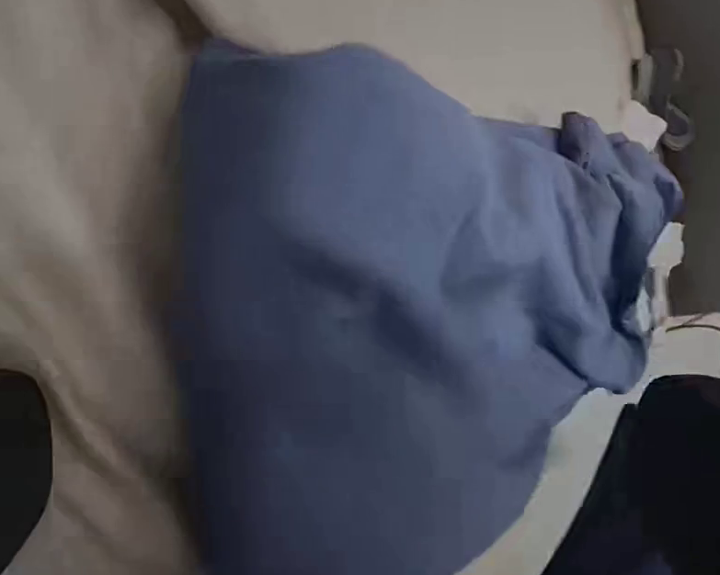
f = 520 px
camera-to-spot at pixel [694, 295] distance (inches):
31
the spot at pixel [631, 24] z-depth (inches):
28
farthest of the spot at pixel [644, 89] and the spot at pixel [697, 195]:
spot at pixel [697, 195]
direct distance the spot at pixel [697, 195]–the spot at pixel [631, 24] (inches):
12
range to the spot at pixel [705, 55] (inches):
27
distance from the spot at pixel [694, 202] to the spot at pixel [705, 55] (inches):
10
